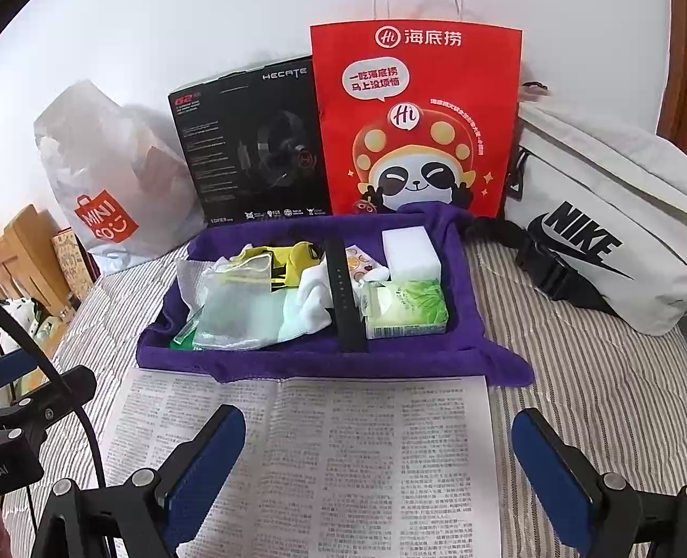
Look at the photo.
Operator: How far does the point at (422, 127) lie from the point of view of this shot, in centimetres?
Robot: 34.3 cm
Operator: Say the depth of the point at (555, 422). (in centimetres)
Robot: 21.4 cm
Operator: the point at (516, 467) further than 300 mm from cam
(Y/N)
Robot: N
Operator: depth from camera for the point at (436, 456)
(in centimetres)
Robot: 21.3 cm
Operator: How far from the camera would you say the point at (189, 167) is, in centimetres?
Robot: 43.3 cm
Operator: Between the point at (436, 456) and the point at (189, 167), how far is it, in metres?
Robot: 0.477 m
